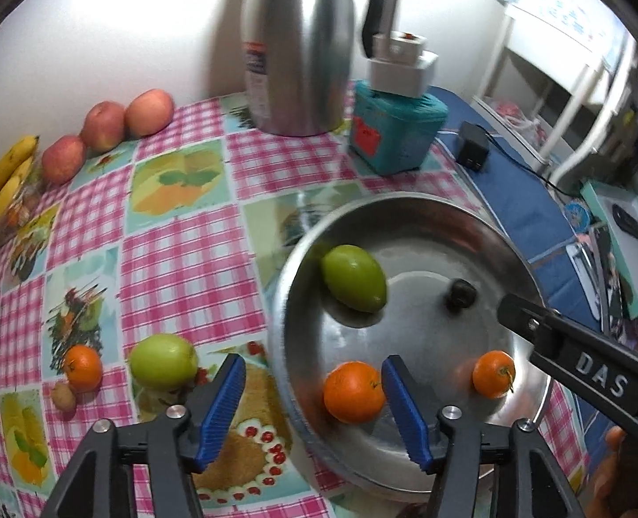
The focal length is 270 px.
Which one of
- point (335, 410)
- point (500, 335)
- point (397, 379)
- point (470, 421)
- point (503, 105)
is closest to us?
point (470, 421)

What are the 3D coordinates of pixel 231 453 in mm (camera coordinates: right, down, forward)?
(-59, 129, 141)

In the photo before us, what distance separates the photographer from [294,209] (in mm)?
242

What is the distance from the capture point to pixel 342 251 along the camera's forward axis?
0.185 m

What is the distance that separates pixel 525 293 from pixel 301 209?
221 millimetres

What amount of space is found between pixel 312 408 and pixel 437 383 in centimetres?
9.9

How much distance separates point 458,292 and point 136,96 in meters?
0.491

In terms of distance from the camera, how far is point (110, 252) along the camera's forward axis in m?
0.209

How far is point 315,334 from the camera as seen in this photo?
0.184 m

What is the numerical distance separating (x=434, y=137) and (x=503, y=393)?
0.804 ft

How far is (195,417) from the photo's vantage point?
64 millimetres

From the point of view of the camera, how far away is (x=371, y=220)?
216 millimetres

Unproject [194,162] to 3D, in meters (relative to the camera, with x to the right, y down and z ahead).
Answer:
(-0.137, -0.111, 0.269)

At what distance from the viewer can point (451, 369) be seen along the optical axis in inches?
7.10

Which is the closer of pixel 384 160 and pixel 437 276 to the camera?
pixel 437 276

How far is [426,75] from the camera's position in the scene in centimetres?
18.5

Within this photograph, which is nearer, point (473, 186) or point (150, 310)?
point (150, 310)

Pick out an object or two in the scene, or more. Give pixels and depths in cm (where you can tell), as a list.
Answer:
- small brown fruit [63,395]
- dark round fruit [461,294]: 19.3 cm
- green mango [354,278]: 17.8 cm
- teal box [397,127]: 21.9 cm
- steel kettle [298,50]
- green apple [163,360]: 13.7 cm
